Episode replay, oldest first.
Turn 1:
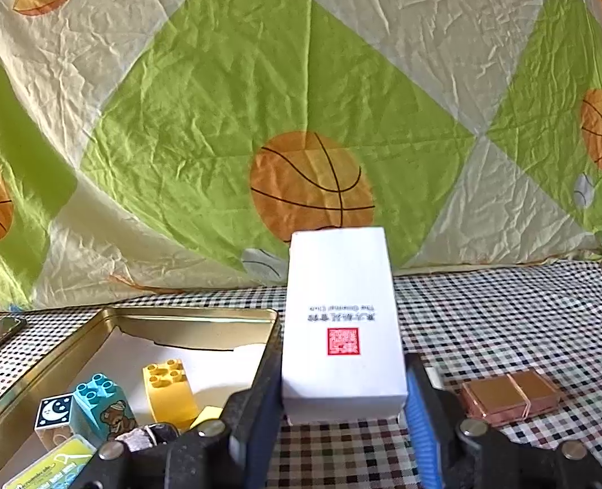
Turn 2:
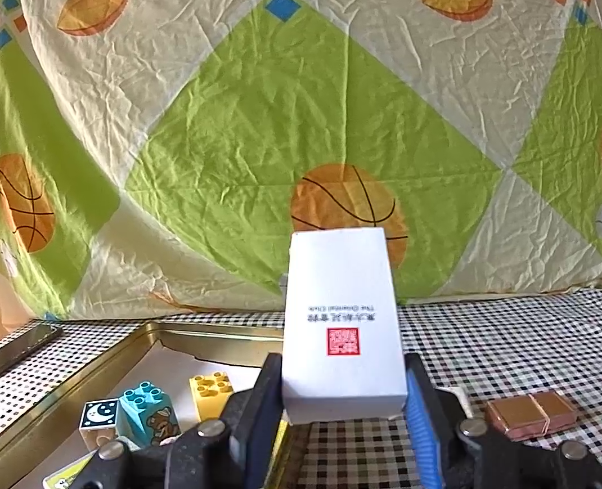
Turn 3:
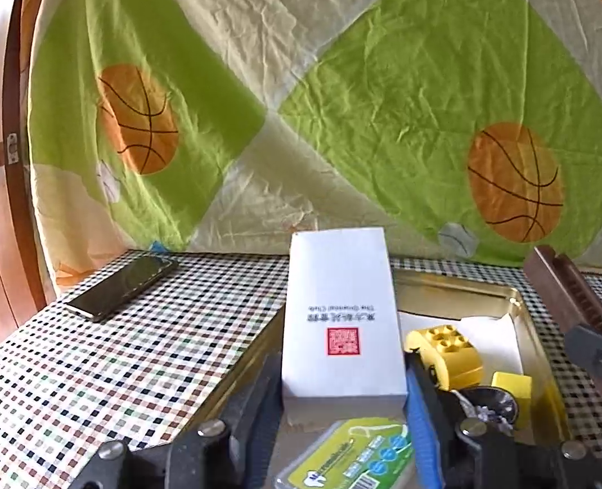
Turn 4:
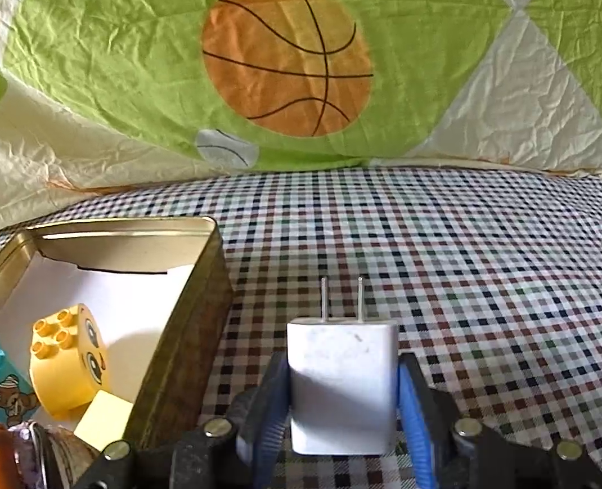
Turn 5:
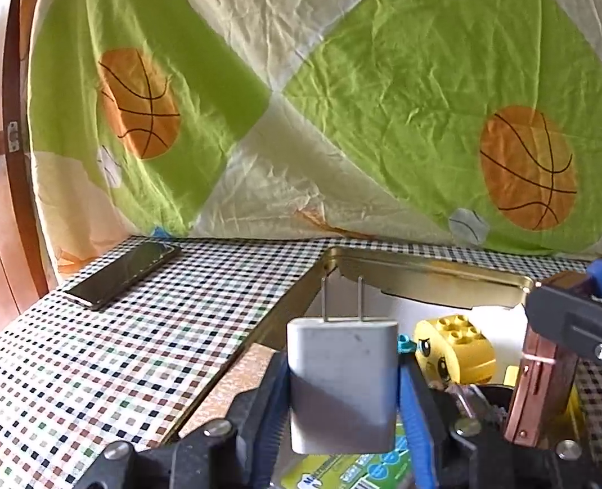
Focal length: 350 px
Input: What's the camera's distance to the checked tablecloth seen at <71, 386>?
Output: 213 millimetres.
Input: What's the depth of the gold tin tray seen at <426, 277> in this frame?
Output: 303 millimetres.
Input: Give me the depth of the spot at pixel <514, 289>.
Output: 261 millimetres.
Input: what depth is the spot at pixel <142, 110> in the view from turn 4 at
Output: 295 millimetres.
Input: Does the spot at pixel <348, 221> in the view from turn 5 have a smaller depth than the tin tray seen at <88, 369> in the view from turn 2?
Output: No.
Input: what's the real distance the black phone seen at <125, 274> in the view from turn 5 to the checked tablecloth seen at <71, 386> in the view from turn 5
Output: 182 millimetres.
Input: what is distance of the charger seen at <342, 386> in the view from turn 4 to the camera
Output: 105 millimetres.
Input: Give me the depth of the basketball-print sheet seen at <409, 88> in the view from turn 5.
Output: 347 millimetres.
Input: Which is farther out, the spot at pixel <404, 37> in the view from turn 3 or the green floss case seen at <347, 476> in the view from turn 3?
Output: The spot at pixel <404, 37> in the view from turn 3.
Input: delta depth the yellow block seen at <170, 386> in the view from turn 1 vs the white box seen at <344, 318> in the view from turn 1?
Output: 92 millimetres.
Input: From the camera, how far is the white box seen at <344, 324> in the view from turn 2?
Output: 115 millimetres.
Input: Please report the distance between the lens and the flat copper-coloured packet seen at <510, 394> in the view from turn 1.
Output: 199 millimetres.
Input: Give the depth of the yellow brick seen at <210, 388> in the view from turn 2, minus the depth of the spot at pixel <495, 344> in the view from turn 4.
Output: 65 millimetres.
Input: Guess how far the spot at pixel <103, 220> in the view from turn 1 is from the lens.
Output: 417 millimetres.
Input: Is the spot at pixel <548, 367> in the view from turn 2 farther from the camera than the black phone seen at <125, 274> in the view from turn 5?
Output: No.
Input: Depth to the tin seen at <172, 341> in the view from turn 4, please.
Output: 132 millimetres.
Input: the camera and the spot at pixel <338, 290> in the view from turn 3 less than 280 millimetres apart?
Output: Yes.
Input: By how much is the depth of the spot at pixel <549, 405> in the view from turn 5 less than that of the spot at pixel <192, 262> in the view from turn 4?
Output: 113 millimetres.
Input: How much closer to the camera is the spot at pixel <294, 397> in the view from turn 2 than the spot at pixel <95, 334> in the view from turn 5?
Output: 180 millimetres.
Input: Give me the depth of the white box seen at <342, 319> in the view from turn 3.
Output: 116 millimetres.
